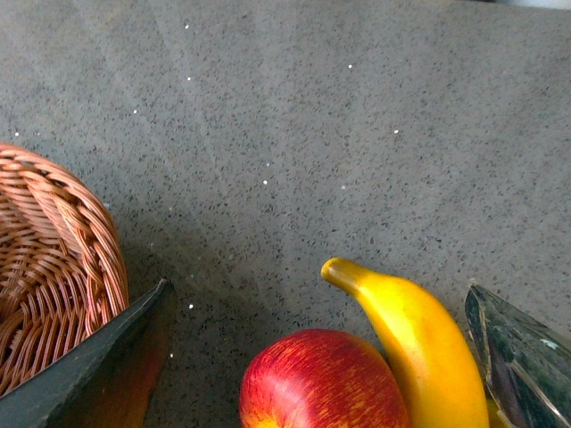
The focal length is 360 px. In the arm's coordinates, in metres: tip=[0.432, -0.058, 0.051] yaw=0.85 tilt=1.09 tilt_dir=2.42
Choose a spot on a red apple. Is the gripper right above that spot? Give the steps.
Red apple: at (318, 378)
Where the gripper would land: (302, 343)
Offset right in the image ≈ 0.005 m
Offset up in the image ≈ -0.015 m
Image right, in the arm's axes = (cos(yaw), sin(yaw)) = (cos(0.85), sin(0.85)) = (0.660, 0.751)
Image up, in the arm's axes = (-sin(yaw), cos(yaw)) = (-0.751, 0.660)
Move = offset right × image right + offset up × image up = 0.005 × (0.660, 0.751) + (-0.015) × (-0.751, 0.660) = (0.015, -0.006) m
Target = tip + move = (0.432, -0.058) + (0.015, -0.006) = (0.447, -0.064) m
Distance to move = √(0.015² + (-0.006)²) = 0.016 m
Lined up (within 0.02 m)? 0.016 < 0.02, so yes
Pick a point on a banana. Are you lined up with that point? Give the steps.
Banana: at (431, 360)
Where the gripper would land: (302, 343)
Offset right in the image ≈ 0.065 m
Offset up in the image ≈ -0.001 m
Image right, in the arm's axes = (cos(yaw), sin(yaw)) = (cos(0.85), sin(0.85)) = (0.660, 0.751)
Image up, in the arm's axes = (-sin(yaw), cos(yaw)) = (-0.751, 0.660)
Move = offset right × image right + offset up × image up = 0.065 × (0.660, 0.751) + (-0.001) × (-0.751, 0.660) = (0.044, 0.048) m
Target = tip + move = (0.432, -0.058) + (0.044, 0.048) = (0.476, -0.010) m
Distance to move = √(0.044² + 0.048²) = 0.065 m
Lined up (within 0.02 m)? 0.065 ≥ 0.02, so no
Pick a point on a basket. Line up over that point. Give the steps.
Basket: at (62, 265)
Where the gripper would land: (302, 343)
Offset right in the image ≈ -0.149 m
Offset up in the image ≈ 0.059 m
Image right, in the arm's axes = (cos(yaw), sin(yaw)) = (cos(0.85), sin(0.85)) = (0.660, 0.751)
Image up, in the arm's axes = (-sin(yaw), cos(yaw)) = (-0.751, 0.660)
Move = offset right × image right + offset up × image up = -0.149 × (0.660, 0.751) + 0.059 × (-0.751, 0.660) = (-0.143, -0.073) m
Target = tip + move = (0.432, -0.058) + (-0.143, -0.073) = (0.289, -0.131) m
Distance to move = √((-0.143)² + (-0.073)²) = 0.161 m
Already lined up (within 0.02 m)? 0.161 ≥ 0.02, so no
